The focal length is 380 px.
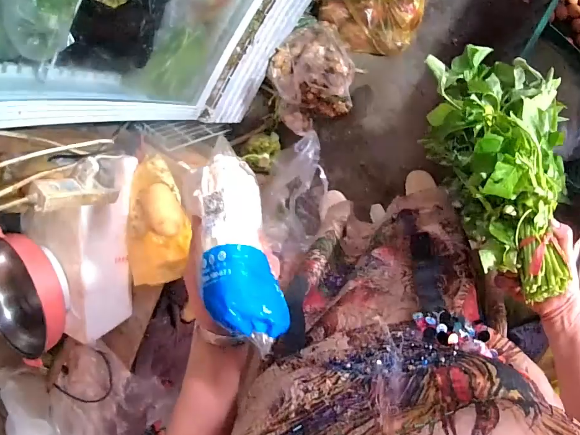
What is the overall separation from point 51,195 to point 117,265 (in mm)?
305

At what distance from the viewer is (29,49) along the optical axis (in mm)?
413

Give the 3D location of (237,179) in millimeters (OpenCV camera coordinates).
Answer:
(-48, -35, 347)

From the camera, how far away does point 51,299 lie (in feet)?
1.944

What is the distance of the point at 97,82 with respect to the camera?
2.068 ft

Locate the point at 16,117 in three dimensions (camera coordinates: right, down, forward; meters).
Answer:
(-0.437, -0.153, 0.476)

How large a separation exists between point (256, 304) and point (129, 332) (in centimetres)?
75.8

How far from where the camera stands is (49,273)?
1.965 ft

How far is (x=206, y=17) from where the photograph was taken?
73.8 centimetres

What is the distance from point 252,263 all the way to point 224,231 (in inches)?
1.40

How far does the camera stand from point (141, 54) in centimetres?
59.9

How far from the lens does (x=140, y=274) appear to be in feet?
2.626

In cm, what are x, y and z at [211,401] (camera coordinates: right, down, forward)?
(-8.5, 19.3, 36.4)

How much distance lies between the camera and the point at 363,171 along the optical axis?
116.0 cm

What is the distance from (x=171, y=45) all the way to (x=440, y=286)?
24.90 inches

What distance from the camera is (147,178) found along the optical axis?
737mm

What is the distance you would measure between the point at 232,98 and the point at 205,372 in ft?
2.495
